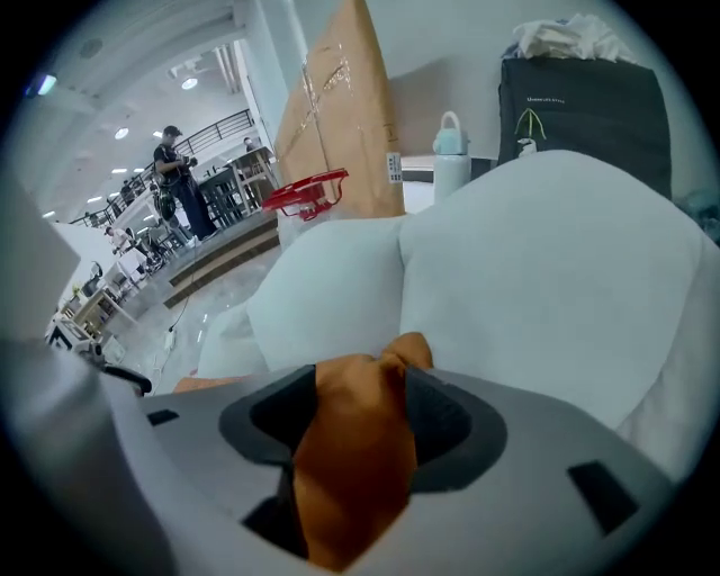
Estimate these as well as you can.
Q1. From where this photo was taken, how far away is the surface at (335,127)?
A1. 41.3 cm

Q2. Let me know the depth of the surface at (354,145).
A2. 38.6 cm

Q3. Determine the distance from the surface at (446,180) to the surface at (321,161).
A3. 56.9 cm

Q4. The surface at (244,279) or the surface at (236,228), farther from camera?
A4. the surface at (236,228)

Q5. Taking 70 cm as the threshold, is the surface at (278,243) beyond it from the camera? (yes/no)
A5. yes

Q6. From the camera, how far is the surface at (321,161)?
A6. 63.1 cm

